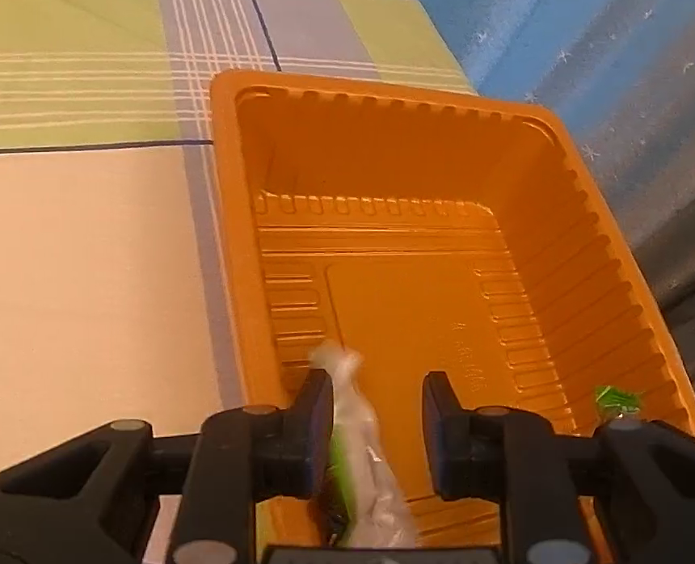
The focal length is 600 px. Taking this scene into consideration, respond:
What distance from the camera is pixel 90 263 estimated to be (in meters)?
0.276

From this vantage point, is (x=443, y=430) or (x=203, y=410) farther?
(x=203, y=410)

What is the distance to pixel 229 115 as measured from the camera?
0.265m

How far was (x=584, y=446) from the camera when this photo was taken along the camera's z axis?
96 mm

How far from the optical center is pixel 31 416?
0.757 feet

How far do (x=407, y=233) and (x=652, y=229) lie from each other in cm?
90.0

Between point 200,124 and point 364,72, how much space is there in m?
0.137

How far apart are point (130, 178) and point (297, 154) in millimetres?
92

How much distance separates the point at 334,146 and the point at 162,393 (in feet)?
0.517

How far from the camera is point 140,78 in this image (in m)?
0.343

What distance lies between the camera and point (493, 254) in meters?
0.367

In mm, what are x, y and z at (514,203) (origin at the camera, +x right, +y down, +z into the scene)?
(105, -49, 370)

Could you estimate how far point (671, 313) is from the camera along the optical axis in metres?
1.277

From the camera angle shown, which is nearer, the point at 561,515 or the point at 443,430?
the point at 561,515

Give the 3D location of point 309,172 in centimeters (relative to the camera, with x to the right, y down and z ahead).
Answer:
(-2.1, -6.0, 32.8)

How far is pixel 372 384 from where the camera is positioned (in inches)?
11.60

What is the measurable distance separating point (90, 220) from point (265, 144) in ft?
0.325

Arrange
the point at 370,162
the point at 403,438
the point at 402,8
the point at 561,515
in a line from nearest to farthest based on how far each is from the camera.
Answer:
the point at 561,515
the point at 403,438
the point at 370,162
the point at 402,8

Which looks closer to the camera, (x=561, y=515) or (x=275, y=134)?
(x=561, y=515)

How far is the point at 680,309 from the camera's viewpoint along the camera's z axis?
1.248 meters

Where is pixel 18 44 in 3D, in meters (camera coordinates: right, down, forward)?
(-0.213, -0.147, 0.323)

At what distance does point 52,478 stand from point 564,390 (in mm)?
300

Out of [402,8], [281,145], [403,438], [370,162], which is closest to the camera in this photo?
[403,438]
